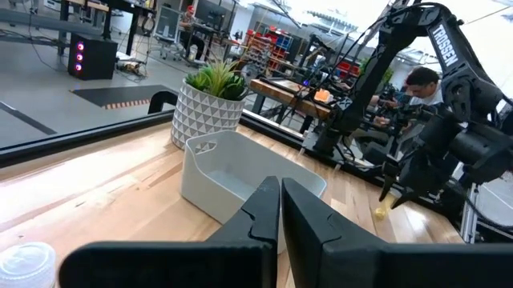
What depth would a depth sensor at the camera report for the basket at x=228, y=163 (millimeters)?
483 millimetres
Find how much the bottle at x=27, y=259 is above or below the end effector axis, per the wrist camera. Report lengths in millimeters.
down 74 millimetres
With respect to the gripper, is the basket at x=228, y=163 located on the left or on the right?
left
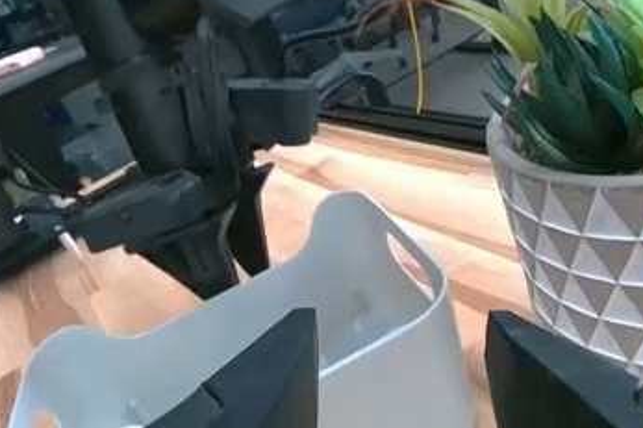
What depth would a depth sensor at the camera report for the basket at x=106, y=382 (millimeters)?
335 millimetres
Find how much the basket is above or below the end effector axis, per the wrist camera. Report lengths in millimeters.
down 141 millimetres
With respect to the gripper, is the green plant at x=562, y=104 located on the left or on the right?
right
